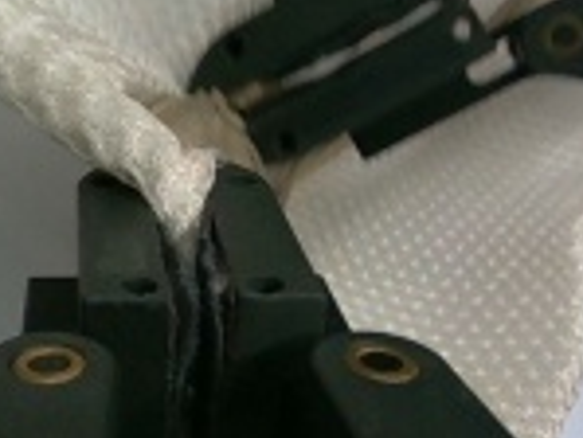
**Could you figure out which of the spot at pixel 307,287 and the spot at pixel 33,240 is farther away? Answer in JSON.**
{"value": "spot at pixel 33,240"}

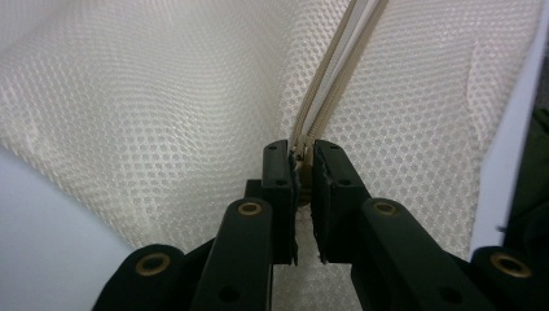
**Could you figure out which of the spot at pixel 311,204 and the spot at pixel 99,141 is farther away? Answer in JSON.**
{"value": "spot at pixel 99,141"}

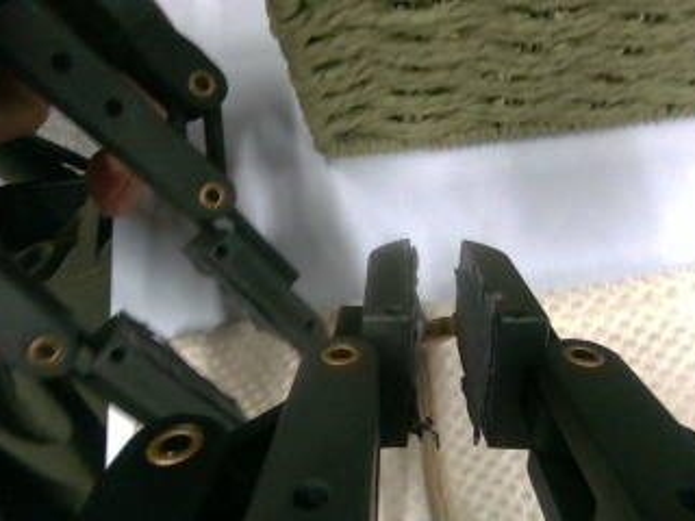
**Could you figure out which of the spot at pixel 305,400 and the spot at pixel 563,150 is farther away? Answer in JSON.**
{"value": "spot at pixel 563,150"}

